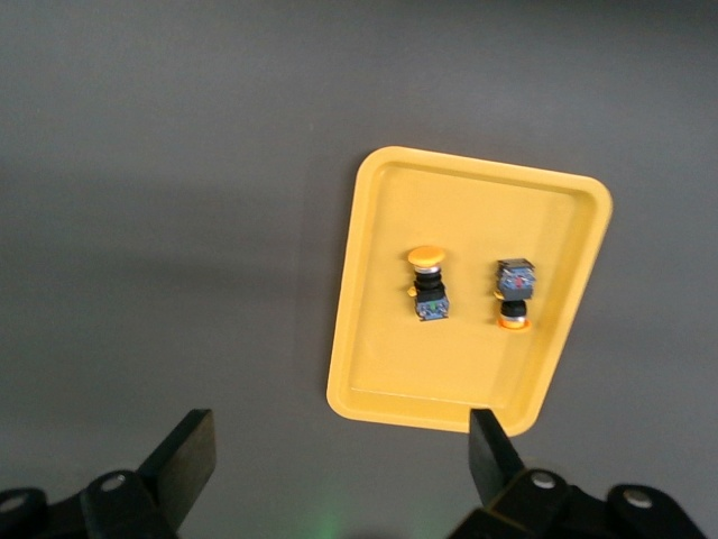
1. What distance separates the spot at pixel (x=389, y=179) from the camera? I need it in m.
The spot at pixel (x=389, y=179) sits about 0.461 m away.
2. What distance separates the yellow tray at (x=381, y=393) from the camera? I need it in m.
The yellow tray at (x=381, y=393) sits about 0.561 m away.
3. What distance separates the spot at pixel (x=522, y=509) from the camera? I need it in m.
The spot at pixel (x=522, y=509) sits about 0.094 m away.
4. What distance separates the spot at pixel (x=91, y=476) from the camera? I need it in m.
The spot at pixel (x=91, y=476) sits about 0.614 m away.
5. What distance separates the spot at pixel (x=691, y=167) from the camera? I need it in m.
The spot at pixel (x=691, y=167) sits about 0.460 m away.
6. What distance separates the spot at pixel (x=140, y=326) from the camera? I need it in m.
The spot at pixel (x=140, y=326) sits about 0.529 m away.
